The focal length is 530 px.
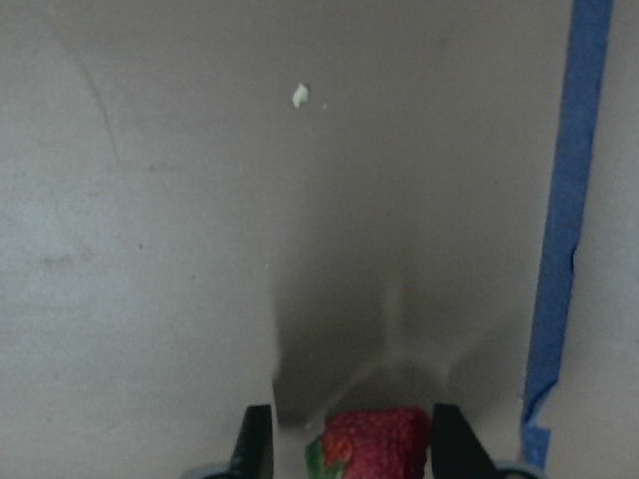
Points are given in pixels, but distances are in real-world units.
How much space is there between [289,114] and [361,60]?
0.023 metres

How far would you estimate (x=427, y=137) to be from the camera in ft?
0.453

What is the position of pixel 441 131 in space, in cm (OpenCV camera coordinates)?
(3.2, -2.8, 13.8)

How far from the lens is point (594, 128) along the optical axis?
0.455 feet

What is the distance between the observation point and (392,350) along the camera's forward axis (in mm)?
155

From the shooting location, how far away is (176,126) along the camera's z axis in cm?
13.5

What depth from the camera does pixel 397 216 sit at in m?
0.144

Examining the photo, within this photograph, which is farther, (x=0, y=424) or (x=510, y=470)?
(x=0, y=424)

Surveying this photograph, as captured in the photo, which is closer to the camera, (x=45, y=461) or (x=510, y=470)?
(x=510, y=470)

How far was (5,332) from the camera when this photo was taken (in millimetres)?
149

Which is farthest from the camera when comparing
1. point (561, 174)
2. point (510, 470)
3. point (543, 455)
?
point (543, 455)

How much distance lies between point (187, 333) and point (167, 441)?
37 millimetres

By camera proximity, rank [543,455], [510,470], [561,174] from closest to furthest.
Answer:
[510,470] < [561,174] < [543,455]

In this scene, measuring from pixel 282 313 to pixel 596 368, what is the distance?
9.6 centimetres

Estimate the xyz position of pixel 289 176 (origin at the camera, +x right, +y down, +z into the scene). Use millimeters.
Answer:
(-8, -17, 140)

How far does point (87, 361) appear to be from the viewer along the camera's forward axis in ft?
0.500

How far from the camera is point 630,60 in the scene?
0.134 meters

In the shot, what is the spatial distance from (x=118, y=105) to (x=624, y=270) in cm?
14.5

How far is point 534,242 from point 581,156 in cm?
2.6

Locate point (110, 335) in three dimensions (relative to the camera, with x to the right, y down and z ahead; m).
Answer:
(-0.060, 0.028, 0.151)

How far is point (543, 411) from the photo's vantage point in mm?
162

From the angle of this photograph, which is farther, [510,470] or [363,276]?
[363,276]
